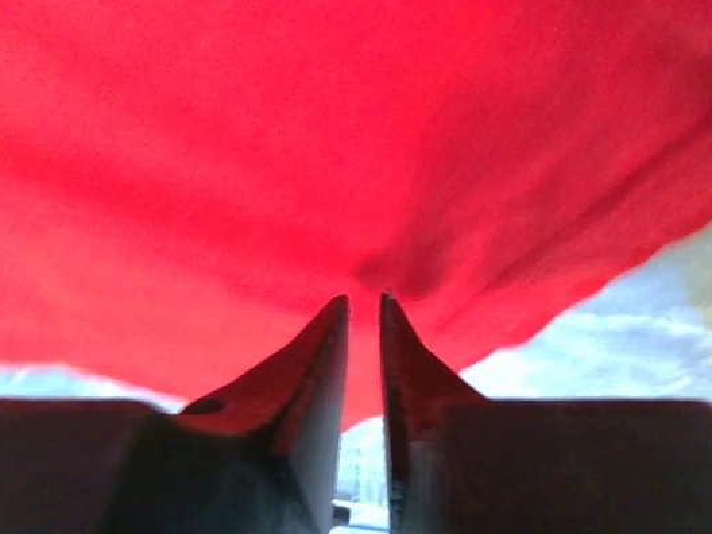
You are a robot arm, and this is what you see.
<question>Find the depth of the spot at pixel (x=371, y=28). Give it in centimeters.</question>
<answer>9.8 centimeters</answer>
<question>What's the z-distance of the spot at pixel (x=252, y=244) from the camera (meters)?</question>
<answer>0.153 meters</answer>
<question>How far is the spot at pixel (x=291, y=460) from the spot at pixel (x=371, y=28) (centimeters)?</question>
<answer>7.6 centimeters</answer>
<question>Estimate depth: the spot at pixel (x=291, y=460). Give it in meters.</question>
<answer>0.068 meters</answer>
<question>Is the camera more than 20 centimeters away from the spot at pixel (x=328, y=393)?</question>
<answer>Nope</answer>
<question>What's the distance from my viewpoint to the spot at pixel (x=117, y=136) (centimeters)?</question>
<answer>12.3 centimeters</answer>
